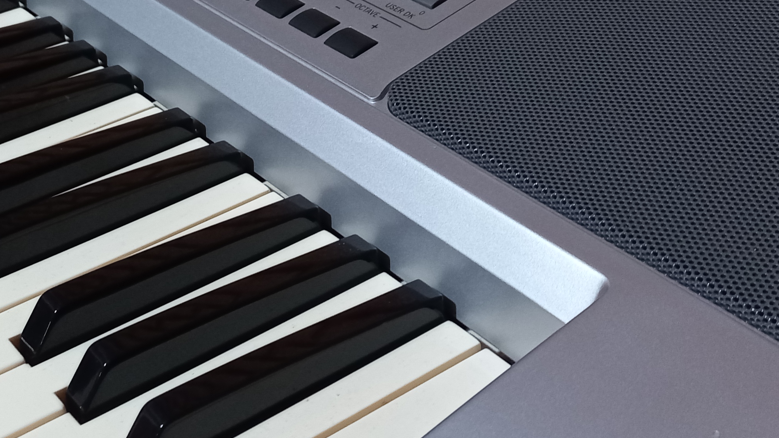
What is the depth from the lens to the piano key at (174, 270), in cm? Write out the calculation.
Edges: (18, 339), (314, 203)
Real size across the view ≈ 9.1 cm
Apparent size = sqrt((314 - 18)^2 + (339 - 203)^2) = 326 px
Focal length ≈ 1290 px
Distance from the camera = focal length * real size / apparent size = 1290 * 9.1 / 326 = 36.0 cm
